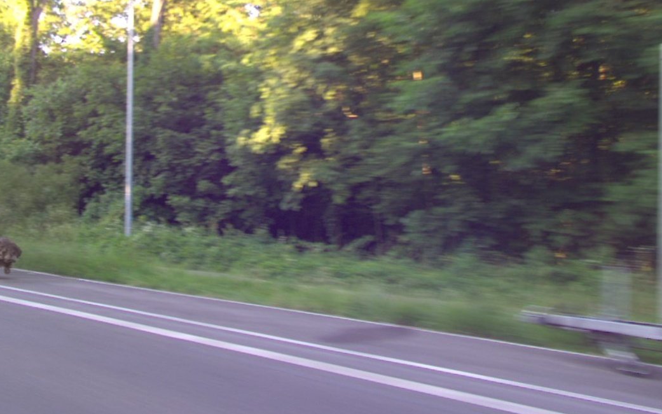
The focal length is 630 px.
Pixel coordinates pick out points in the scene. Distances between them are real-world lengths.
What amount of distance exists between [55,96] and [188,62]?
27.4 feet

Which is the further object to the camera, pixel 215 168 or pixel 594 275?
pixel 215 168

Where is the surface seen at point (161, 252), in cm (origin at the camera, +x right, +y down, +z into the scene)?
(-474, 125, 1732)

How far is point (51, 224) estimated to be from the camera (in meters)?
12.9

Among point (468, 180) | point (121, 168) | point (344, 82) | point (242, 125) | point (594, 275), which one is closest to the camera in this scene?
point (594, 275)

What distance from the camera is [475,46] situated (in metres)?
12.5

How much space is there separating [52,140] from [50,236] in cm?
1266

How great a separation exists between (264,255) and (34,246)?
5.97m

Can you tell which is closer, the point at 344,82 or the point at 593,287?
the point at 593,287

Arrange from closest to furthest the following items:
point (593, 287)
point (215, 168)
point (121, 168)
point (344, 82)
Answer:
point (593, 287), point (344, 82), point (215, 168), point (121, 168)

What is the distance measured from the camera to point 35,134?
24015 millimetres

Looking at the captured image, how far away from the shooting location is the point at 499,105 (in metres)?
13.7

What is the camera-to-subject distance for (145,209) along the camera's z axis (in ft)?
73.3

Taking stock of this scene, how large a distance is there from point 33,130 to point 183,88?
7947mm

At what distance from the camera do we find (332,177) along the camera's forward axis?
16205 mm

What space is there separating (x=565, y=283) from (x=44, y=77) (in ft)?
87.7

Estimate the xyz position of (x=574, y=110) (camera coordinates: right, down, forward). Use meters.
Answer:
(4.61, -1.80, 12.67)

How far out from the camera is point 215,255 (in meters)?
16.3

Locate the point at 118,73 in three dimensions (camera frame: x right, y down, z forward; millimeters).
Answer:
(-8362, -5113, 24063)

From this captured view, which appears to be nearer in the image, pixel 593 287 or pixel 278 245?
pixel 593 287

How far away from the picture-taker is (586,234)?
13418 millimetres

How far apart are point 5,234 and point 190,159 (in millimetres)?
9606

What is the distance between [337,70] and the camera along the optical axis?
15.7m
